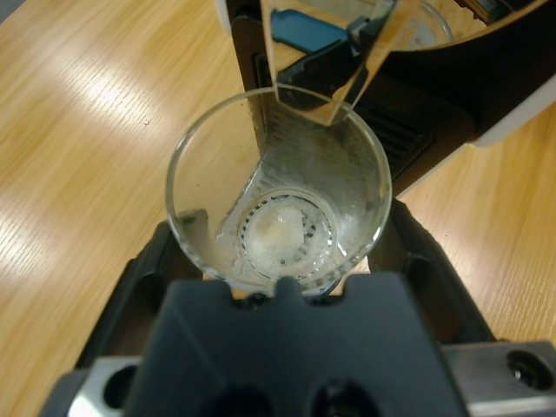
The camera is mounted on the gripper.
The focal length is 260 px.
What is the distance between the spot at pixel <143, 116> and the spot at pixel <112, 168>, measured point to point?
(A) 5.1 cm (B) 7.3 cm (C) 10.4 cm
(A)
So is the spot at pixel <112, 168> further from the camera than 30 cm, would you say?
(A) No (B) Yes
(A)
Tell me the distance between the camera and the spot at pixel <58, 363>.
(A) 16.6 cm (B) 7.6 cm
(A)
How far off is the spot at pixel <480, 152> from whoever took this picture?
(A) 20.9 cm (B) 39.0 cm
(A)
